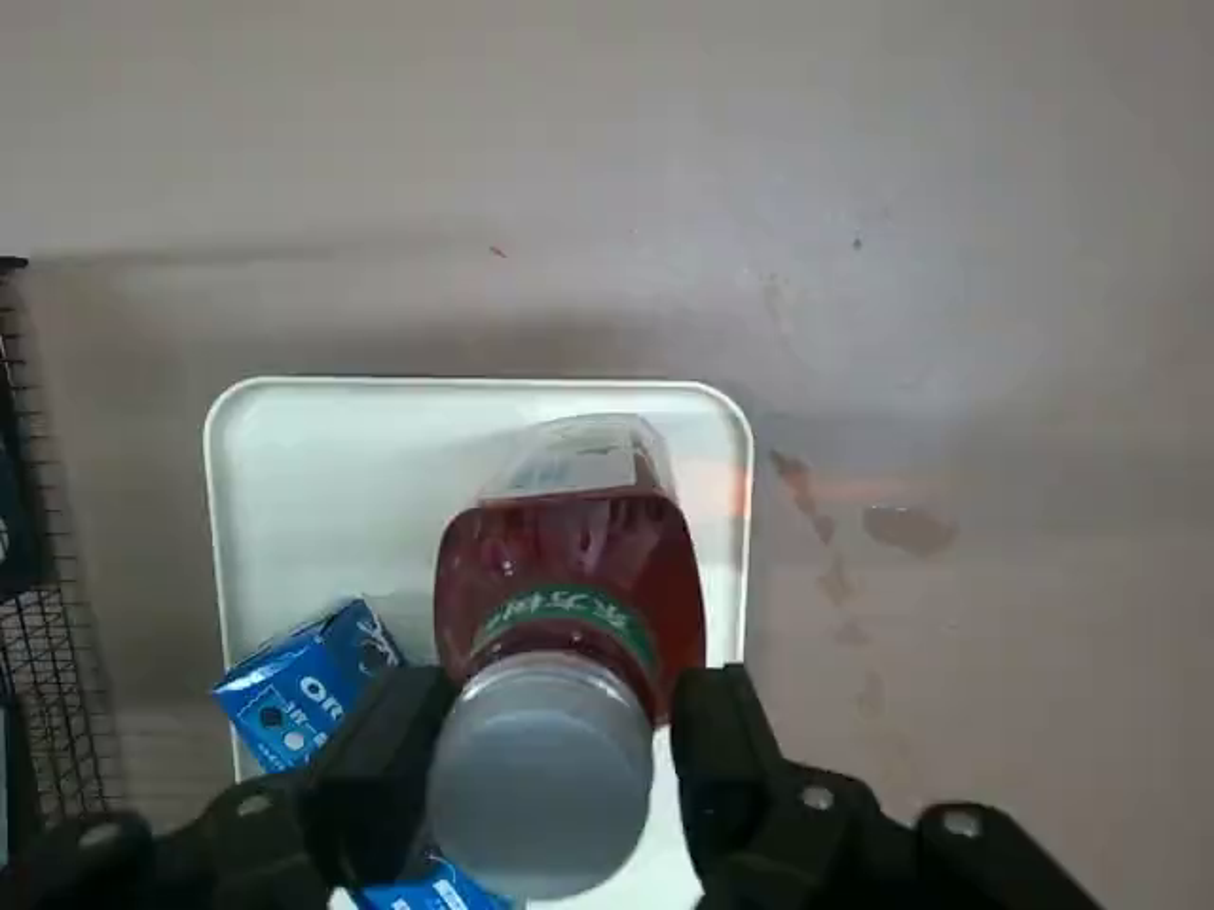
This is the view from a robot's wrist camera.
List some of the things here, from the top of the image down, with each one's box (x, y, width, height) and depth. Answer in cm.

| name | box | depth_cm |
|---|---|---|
| black wire mesh basket | [0, 258, 118, 567] | 39.1 |
| white tray | [205, 377, 548, 533] | 36.9 |
| blue snack package | [212, 599, 190, 173] | 33.0 |

